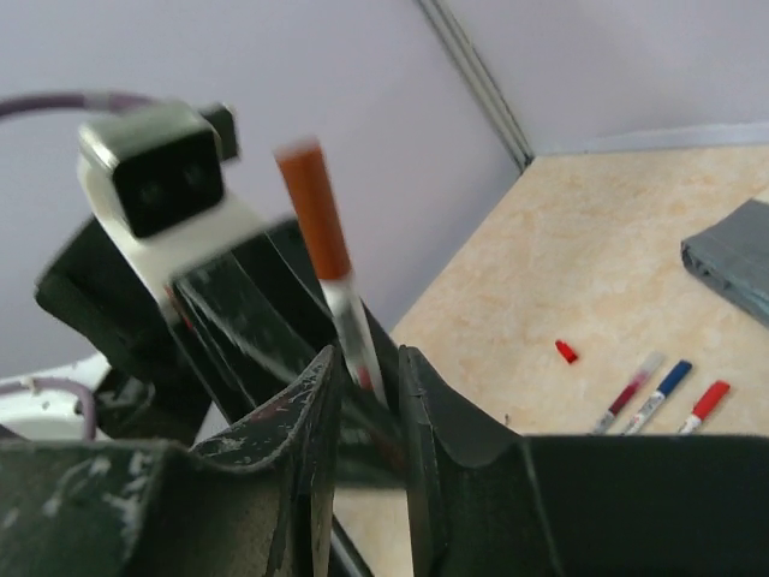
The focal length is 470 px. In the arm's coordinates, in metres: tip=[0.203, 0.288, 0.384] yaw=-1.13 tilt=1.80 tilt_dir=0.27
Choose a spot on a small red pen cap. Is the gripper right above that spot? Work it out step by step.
Small red pen cap: at (716, 391)
Spot straight below the gripper: below the image
Error right in the image ~ 0.128 m
Error up in the image ~ 0.186 m
Image right, in the arm's axes = (cos(yaw), sin(yaw)) = (cos(-1.13), sin(-1.13)) = (0.427, -0.904)
Image up, in the arm's axes = (-sin(yaw), cos(yaw)) = (0.904, 0.427)
Move = error right * image right + error up * image up = 0.128 * (0.427, -0.904) + 0.186 * (0.904, 0.427) = (0.223, -0.036) m
Goal = tip + move = (0.203, 0.288) + (0.223, -0.036) = (0.426, 0.252) m
Length of the move = sqrt(0.223**2 + (-0.036)**2) = 0.226 m
Lined up (within 0.02 m)? 0.226 >= 0.02, so no
